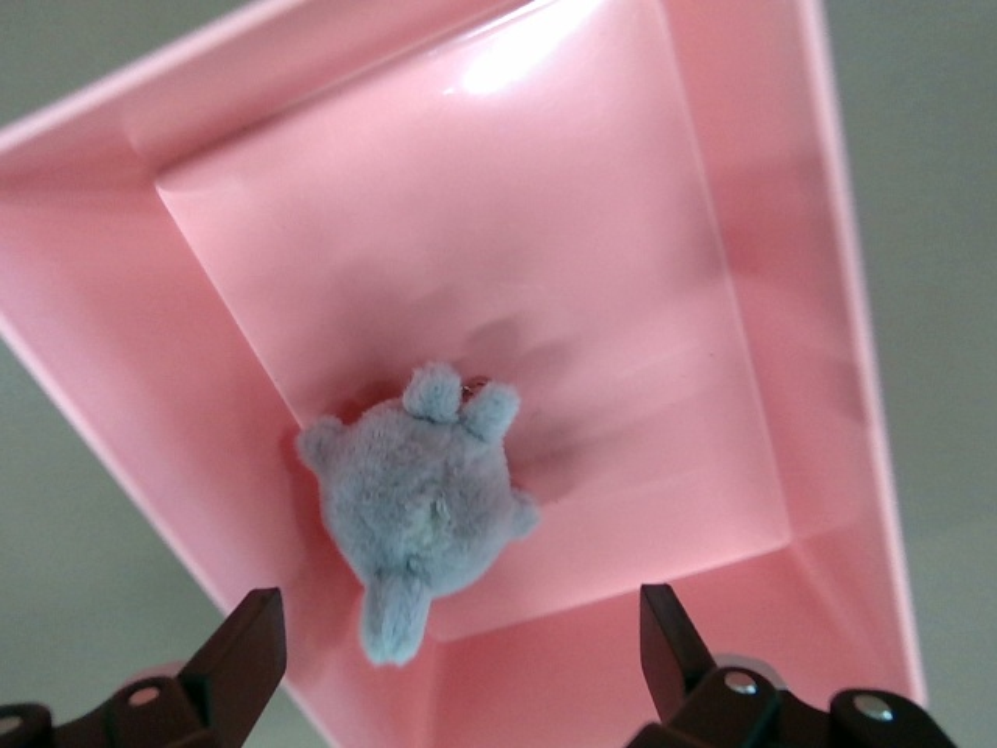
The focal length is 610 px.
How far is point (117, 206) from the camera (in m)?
0.234
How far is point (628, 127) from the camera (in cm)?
24.1
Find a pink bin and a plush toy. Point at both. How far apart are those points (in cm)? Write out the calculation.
Pink bin: at (580, 201), depth ≈ 25.4 cm
Plush toy: at (421, 502), depth ≈ 24.6 cm
Offset across the image ≈ 14.1 cm
Depth offset = 25.4 - 24.6 = 0.8 cm
Total distance = √(offset across the image² + depth offset²) = √(14.1² + 0.8²) = 14.1 cm
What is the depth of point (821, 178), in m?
0.161
